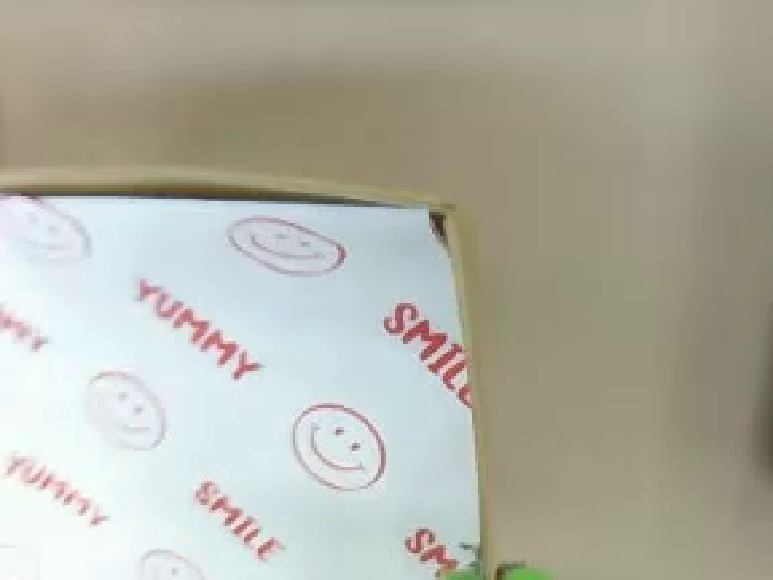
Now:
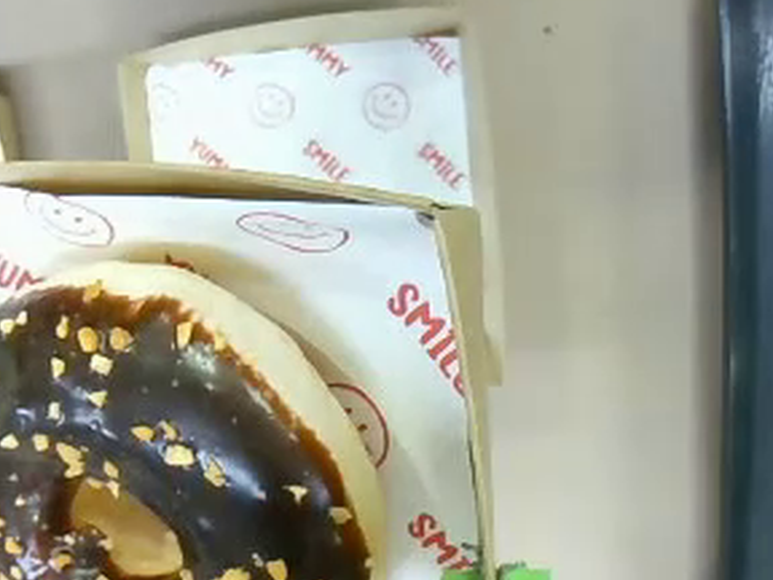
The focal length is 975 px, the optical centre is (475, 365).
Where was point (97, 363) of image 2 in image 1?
moved
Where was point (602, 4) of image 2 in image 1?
out of view
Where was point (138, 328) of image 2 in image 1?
moved
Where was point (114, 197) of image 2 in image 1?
moved
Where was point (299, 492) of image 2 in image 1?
moved
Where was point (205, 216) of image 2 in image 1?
moved
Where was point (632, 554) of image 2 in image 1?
[704, 214]
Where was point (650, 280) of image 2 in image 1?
out of view
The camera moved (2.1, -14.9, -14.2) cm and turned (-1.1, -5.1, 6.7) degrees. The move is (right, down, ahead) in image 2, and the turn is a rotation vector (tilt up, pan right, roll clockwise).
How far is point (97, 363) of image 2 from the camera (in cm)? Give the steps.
Same point in image 1: it moved, so can't triangulate
Depth: about 13.2 cm
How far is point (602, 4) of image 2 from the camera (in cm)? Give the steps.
Same point in image 1: out of view, so can't triangulate
Depth: about 34.1 cm
